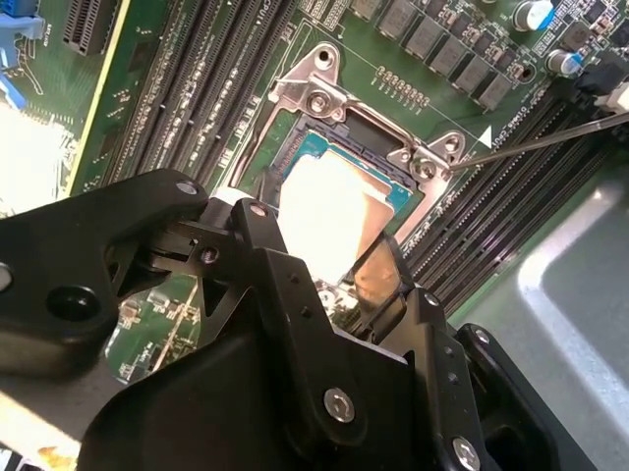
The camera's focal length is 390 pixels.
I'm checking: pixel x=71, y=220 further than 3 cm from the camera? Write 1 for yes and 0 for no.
1
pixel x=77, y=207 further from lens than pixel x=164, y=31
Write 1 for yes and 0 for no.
0
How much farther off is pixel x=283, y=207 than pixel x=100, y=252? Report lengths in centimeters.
Approximately 6.8 cm.
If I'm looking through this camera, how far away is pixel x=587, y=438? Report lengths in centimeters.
Approximately 12.0 cm.
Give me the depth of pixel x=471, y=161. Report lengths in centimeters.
Approximately 13.7 cm.
